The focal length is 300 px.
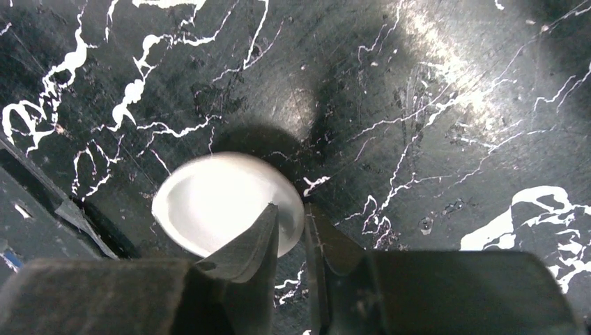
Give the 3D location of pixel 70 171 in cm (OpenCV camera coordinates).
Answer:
(-13.5, 0.0, 17.9)

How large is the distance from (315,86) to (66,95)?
0.134 meters

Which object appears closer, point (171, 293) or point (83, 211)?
point (171, 293)

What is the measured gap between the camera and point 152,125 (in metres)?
0.156

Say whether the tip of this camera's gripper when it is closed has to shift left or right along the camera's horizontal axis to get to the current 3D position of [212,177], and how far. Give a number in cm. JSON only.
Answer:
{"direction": "left", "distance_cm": 3.3}

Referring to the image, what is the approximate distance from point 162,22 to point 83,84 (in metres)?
0.059

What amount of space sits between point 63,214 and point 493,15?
10.17 inches

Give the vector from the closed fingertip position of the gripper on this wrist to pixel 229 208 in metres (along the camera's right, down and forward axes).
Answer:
(-0.026, 0.002, 0.007)

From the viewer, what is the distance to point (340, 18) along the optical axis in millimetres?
119

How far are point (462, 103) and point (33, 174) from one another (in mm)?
245

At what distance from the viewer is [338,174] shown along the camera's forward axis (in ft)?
0.471

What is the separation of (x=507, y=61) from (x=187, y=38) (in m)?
0.132

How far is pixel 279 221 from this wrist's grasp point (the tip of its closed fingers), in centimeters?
0.8

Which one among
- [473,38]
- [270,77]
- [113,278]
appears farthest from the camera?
[270,77]

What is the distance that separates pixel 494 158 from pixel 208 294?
0.419 feet

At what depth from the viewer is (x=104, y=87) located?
0.153m

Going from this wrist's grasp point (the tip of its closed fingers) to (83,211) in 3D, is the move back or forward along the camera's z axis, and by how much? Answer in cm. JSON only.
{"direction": "forward", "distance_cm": 3.9}

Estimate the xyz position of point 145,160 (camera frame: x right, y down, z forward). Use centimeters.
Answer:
(-8.2, -0.6, 16.4)

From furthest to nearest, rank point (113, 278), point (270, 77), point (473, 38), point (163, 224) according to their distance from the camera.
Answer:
point (163, 224) → point (270, 77) → point (473, 38) → point (113, 278)

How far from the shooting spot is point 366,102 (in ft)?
0.423

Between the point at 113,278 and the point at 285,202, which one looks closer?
the point at 113,278

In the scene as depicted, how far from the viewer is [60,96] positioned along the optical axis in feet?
0.529

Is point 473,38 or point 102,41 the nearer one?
point 473,38

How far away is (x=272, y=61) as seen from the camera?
0.131 m

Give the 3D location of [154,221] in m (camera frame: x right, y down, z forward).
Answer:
(-0.084, 0.030, 0.179)

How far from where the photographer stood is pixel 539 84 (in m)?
0.113

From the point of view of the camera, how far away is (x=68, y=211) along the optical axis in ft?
0.640
